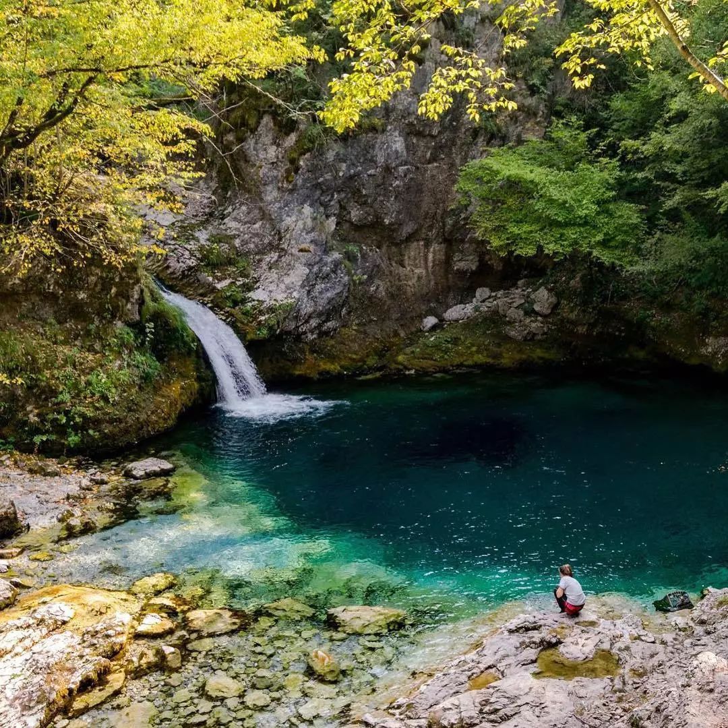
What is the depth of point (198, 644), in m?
7.477
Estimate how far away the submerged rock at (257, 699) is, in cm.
653.1
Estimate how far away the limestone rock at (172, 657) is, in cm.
721.5
